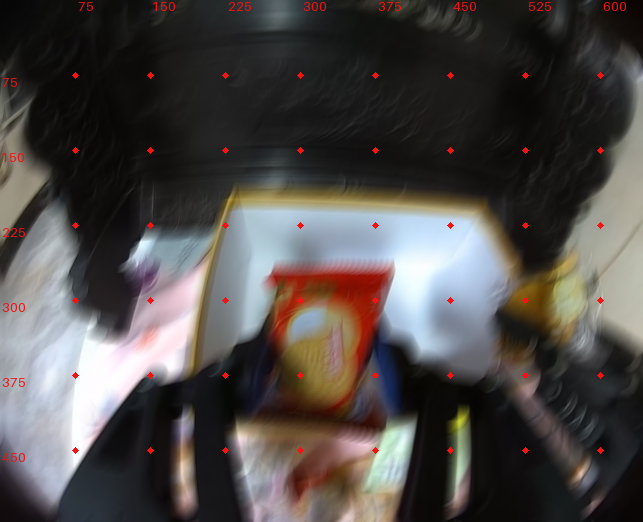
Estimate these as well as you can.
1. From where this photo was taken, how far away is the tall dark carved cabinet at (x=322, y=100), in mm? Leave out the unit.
238
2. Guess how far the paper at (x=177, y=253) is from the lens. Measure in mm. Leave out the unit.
337
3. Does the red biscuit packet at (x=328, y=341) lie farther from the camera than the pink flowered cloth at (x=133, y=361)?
No.
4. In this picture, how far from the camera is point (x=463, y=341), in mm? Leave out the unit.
281
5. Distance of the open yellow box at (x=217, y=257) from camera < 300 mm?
Yes.
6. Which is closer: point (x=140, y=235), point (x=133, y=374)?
point (x=133, y=374)
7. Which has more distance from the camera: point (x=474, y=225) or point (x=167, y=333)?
point (x=474, y=225)
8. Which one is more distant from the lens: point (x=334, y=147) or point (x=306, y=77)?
point (x=334, y=147)
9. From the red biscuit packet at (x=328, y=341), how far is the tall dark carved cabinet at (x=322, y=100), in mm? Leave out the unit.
251
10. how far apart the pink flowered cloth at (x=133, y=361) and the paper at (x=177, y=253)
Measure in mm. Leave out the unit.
181
